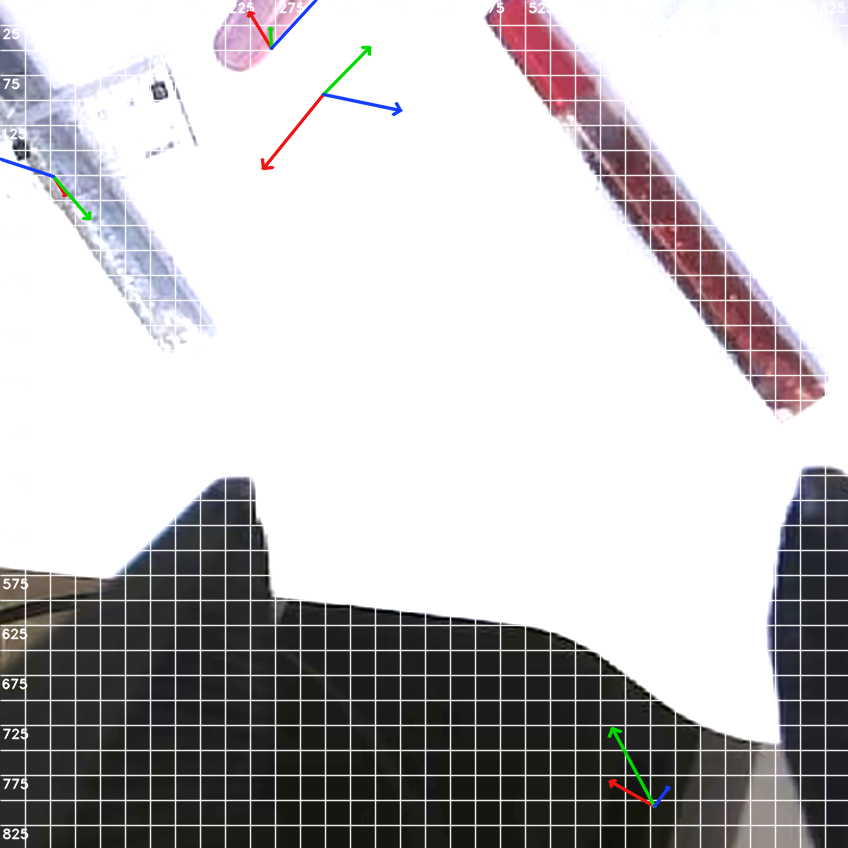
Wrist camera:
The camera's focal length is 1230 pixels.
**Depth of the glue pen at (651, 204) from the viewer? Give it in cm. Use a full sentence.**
In camera coordinates, the glue pen at (651, 204) has a depth of 31.5 cm.

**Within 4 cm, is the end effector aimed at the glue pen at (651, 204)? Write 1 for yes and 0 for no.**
0

